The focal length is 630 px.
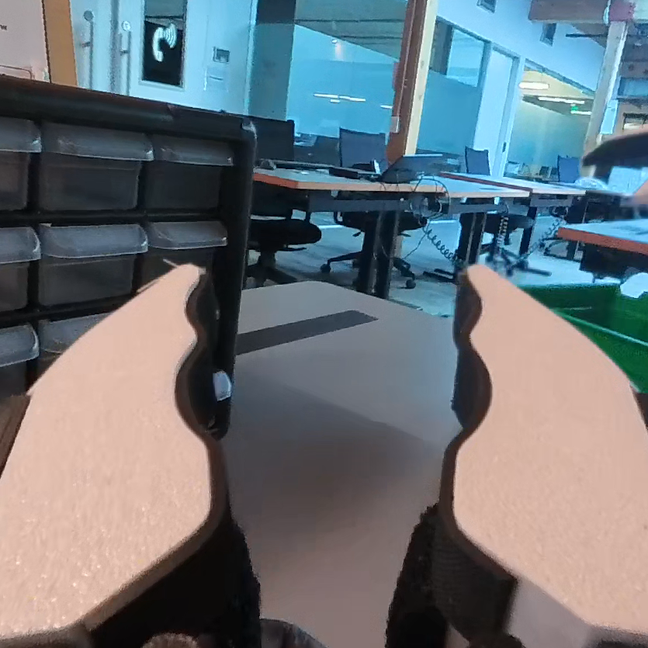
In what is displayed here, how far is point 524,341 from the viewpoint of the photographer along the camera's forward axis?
10.1 centimetres

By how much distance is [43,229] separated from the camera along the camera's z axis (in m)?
0.291

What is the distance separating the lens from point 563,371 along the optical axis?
9.4 cm

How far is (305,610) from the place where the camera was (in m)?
0.290

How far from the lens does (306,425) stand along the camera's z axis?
476mm

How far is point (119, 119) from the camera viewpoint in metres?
0.296

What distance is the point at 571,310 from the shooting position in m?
0.631

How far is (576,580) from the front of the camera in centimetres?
6.6
